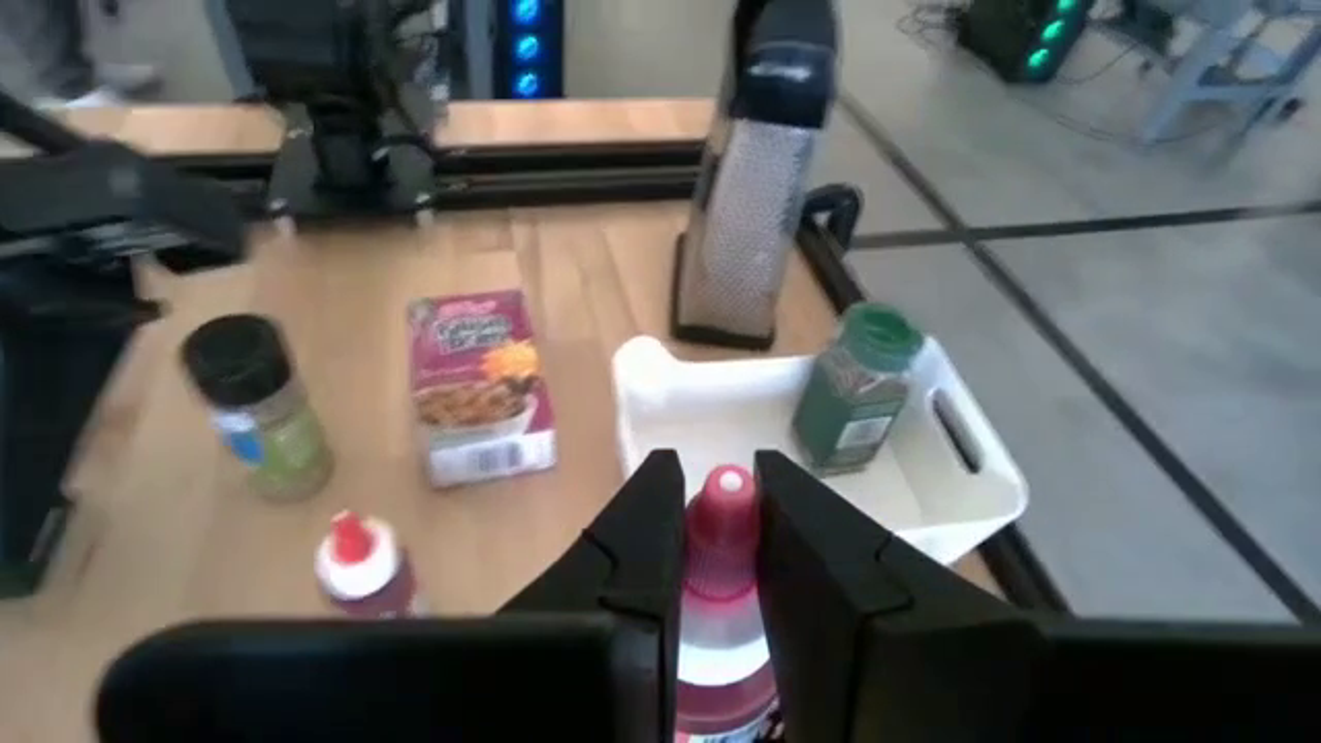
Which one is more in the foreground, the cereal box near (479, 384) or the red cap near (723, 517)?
Looks like the red cap.

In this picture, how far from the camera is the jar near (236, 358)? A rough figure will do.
The camera is 12 in from the jar near (236, 358).

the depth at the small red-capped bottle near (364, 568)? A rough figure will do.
Depth: 10 in.

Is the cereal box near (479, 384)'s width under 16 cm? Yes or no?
yes

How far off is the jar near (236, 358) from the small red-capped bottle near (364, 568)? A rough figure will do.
My estimate is 5 in.

